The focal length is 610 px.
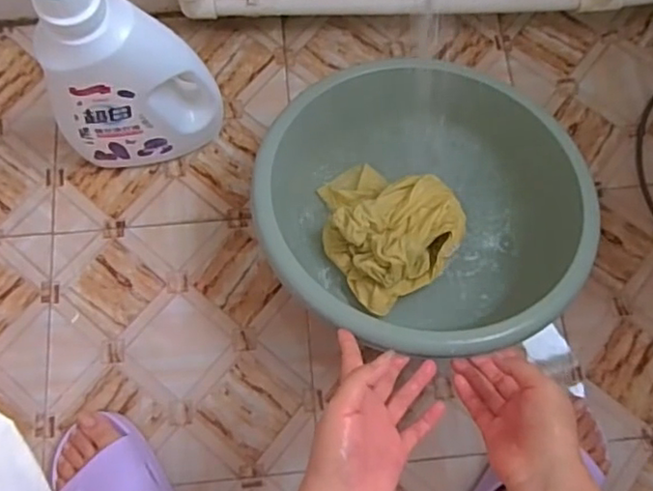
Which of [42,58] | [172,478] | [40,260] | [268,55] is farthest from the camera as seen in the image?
[268,55]

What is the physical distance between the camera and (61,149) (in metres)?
0.766

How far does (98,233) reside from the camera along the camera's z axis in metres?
0.739

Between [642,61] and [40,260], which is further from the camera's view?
[642,61]

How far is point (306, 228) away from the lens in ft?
2.346

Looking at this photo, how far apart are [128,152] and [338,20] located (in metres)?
0.336

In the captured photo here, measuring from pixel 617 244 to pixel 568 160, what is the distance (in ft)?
0.576

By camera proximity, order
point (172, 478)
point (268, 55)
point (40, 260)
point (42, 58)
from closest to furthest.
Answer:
point (42, 58) < point (172, 478) < point (40, 260) < point (268, 55)

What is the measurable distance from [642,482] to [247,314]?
47.3 centimetres

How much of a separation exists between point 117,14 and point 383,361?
39.5 cm

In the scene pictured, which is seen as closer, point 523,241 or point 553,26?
point 523,241

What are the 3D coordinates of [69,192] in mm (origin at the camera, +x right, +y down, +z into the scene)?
(-316, -65, 750)

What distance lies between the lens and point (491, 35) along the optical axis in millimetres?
826

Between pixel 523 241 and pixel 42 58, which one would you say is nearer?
pixel 42 58

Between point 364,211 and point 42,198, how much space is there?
0.403 m

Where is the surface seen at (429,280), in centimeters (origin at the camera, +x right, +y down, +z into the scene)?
(11.4, 3.9, 67.3)

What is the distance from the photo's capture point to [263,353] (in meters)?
0.701

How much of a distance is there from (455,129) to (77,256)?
0.472m

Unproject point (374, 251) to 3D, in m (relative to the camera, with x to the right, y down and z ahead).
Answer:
(0.051, 0.007, 0.646)

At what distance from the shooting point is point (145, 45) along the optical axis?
1.925ft

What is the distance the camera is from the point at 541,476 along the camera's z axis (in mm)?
421

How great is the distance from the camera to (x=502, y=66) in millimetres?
813

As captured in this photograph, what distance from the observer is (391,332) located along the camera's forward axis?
1.780 ft
